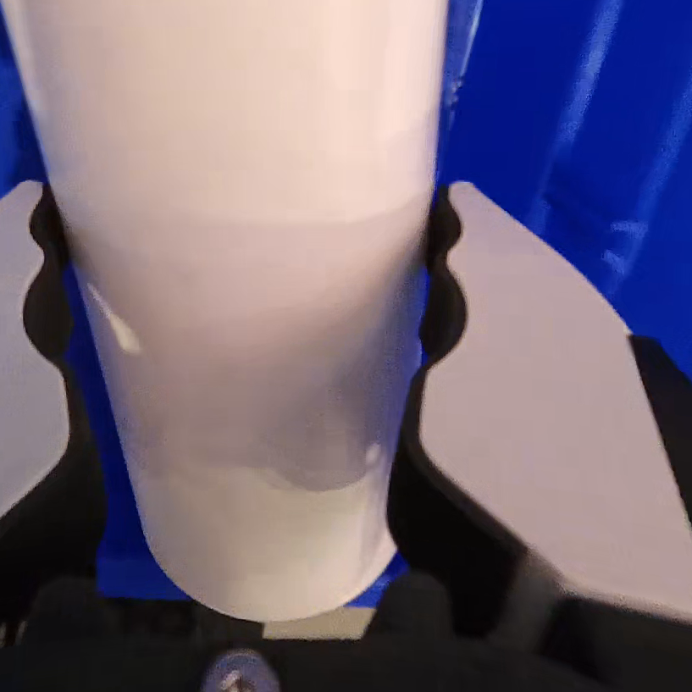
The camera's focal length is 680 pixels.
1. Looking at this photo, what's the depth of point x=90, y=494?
approx. 3.1 inches
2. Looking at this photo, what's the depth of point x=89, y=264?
approx. 4.2 inches
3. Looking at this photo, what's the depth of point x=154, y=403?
approx. 4.9 inches
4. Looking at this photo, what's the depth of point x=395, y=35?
approx. 3.4 inches
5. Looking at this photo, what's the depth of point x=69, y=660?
approx. 2.2 inches
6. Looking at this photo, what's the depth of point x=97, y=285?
approx. 4.3 inches
